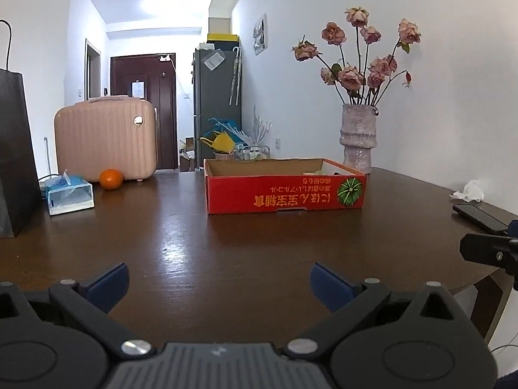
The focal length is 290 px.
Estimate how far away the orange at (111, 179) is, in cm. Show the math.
Actual span ≈ 6.9 cm
Edges: (98, 179), (124, 179)
Span in the image = 124 − 98 = 26 px
Depth = focal length × actual span ÷ span in the image = 290 × 6.9 ÷ 26 = 77.0 cm
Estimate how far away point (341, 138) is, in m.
0.931
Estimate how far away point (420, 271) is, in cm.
29.4
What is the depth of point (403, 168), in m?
0.927
